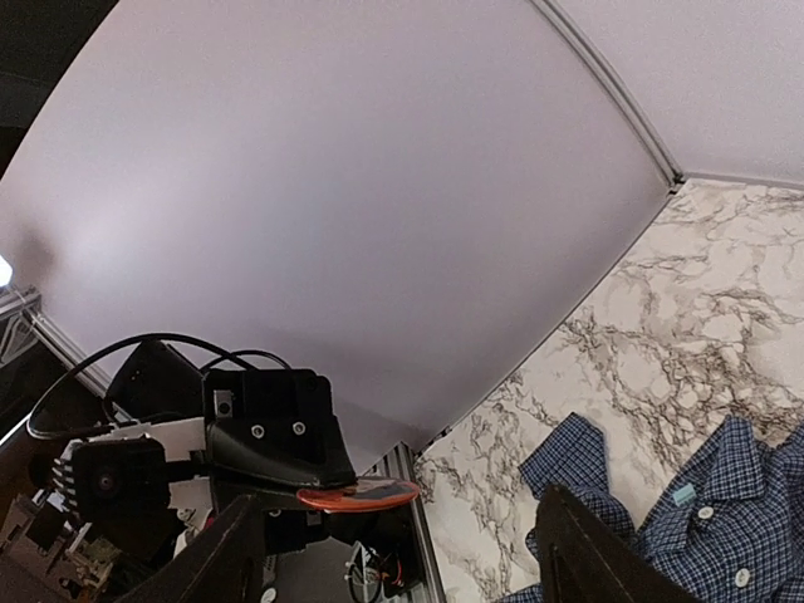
Counting only the direction the gripper points, the garment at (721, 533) is ahead of the jaw tips by 5.3 cm.
To center on the garment, the arm must translate right.
To point straight at the garment, the robot's hand shifts in its camera picture down.
